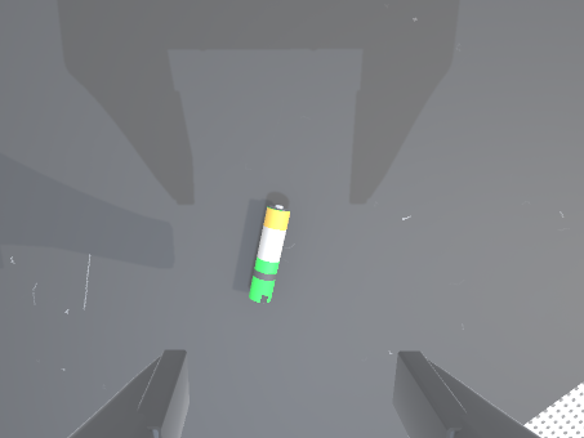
To point the jaws dead-on at the battery, how much should they move horizontally and vertically in the gripper frame? Answer: 6 millimeters to the left, then 20 millimeters up
Which is in closer range of the fingertips, the surface at [34, 168] or the surface at [457, 312]? Answer: the surface at [457, 312]
